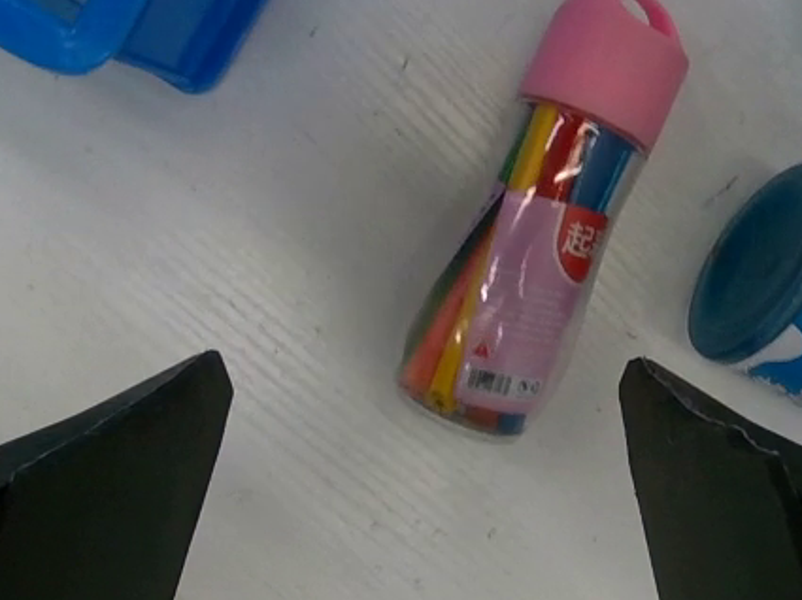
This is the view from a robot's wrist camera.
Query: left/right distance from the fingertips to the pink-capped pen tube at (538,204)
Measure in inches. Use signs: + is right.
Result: 1.1
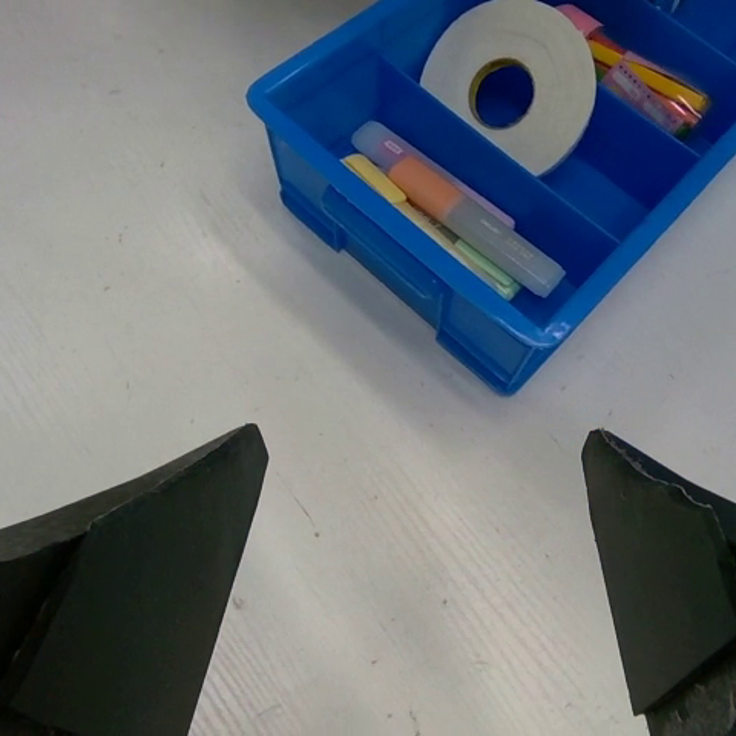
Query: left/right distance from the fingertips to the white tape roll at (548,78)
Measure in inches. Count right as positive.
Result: 2.5
